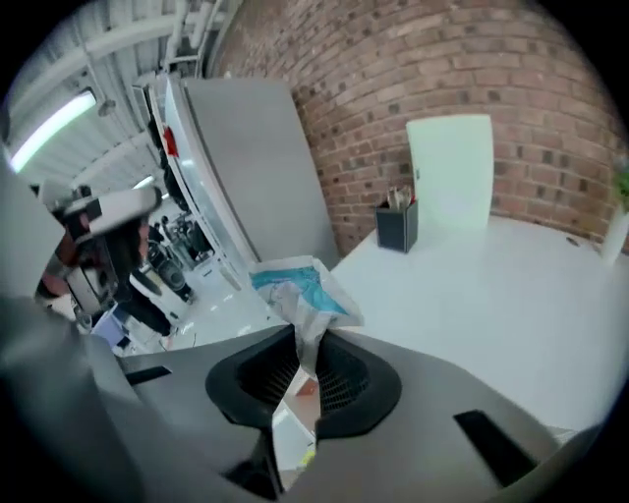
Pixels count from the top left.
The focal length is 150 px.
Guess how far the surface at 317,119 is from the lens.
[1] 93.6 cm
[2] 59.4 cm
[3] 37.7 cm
[2] 59.4 cm
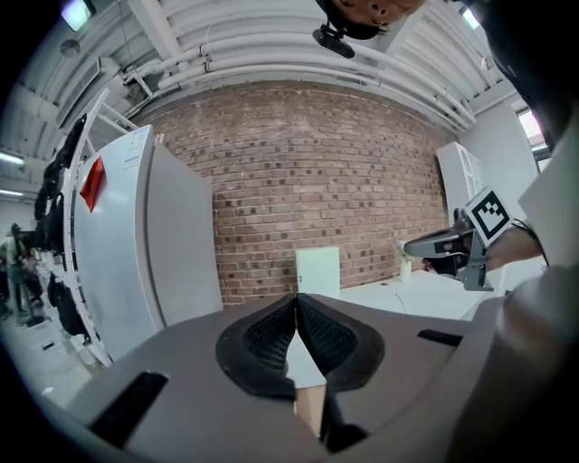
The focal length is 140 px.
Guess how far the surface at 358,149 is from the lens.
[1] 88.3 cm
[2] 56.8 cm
[1] 88.3 cm
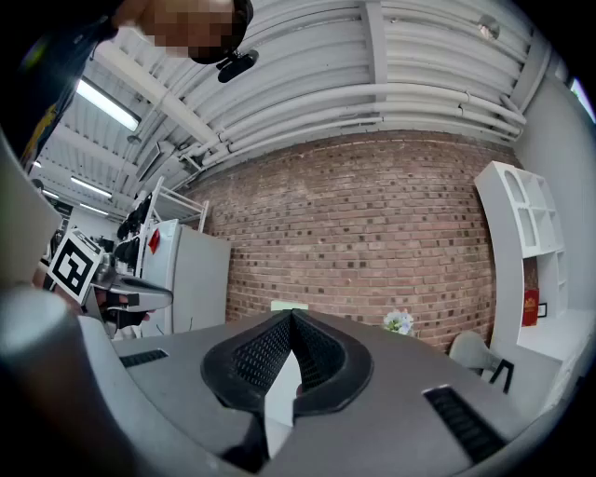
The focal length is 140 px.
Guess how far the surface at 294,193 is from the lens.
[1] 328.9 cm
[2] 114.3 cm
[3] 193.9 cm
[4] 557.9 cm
[2] 114.3 cm
